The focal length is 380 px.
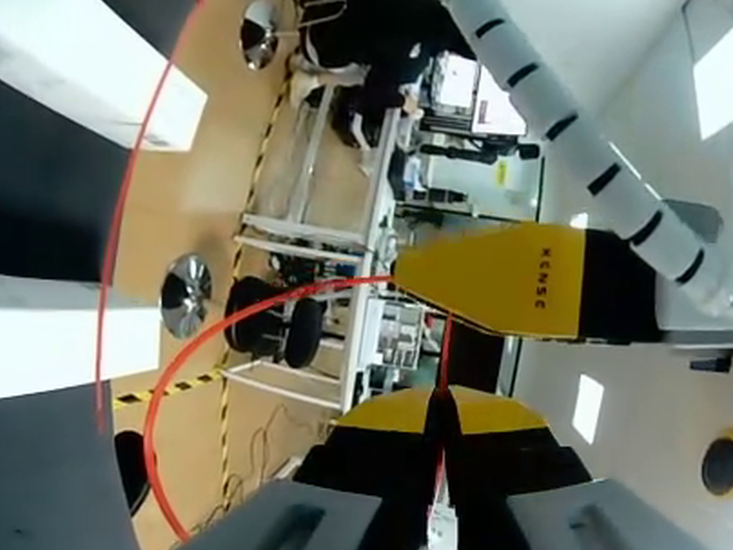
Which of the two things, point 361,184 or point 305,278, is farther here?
point 361,184

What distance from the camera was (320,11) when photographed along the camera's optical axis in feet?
4.53

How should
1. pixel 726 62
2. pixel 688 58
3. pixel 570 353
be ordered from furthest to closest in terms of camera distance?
pixel 570 353, pixel 688 58, pixel 726 62

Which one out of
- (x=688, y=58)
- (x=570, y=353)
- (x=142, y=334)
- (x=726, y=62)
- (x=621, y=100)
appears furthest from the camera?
(x=570, y=353)

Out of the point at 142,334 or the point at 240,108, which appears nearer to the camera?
the point at 142,334

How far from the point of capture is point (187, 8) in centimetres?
36.0

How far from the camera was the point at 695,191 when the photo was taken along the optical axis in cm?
169.7

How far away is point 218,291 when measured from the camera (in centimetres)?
188.1

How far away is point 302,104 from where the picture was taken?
231.9 centimetres

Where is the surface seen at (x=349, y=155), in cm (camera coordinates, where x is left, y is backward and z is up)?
(18.6, -352.6, 112.7)

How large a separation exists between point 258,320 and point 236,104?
1021 millimetres

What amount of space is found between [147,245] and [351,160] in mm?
2587

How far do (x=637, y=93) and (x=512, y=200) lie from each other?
2747 millimetres

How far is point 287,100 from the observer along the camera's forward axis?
212.2 centimetres

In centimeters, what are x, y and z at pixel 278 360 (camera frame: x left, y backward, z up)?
(60.6, -251.2, -58.0)

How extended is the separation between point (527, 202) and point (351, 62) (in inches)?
175.62

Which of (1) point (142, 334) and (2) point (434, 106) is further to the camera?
(2) point (434, 106)

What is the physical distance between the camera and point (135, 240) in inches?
49.31

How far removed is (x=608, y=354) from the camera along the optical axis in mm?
2806

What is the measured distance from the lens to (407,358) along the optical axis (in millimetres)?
2039

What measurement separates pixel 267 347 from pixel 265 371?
0.26 m

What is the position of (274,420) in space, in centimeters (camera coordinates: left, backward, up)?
(73.9, -276.4, -112.1)

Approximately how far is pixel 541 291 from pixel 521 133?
2.27 meters
